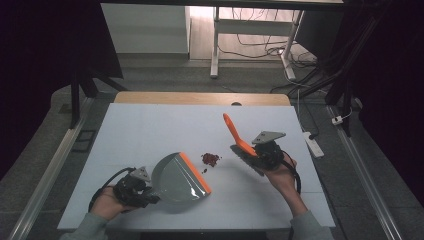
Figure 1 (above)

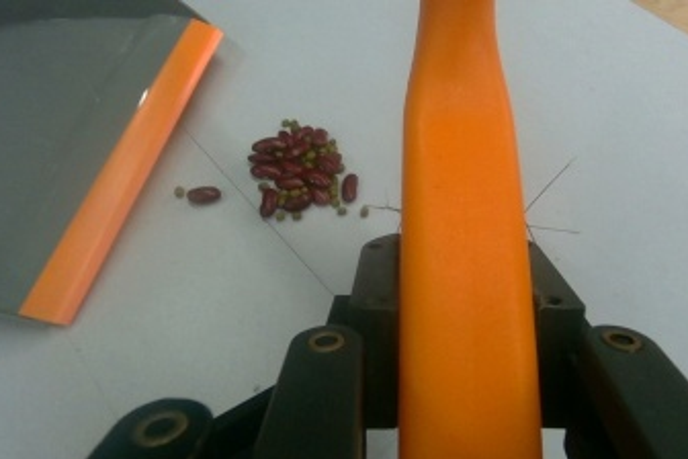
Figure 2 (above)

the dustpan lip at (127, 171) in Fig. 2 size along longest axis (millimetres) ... 163
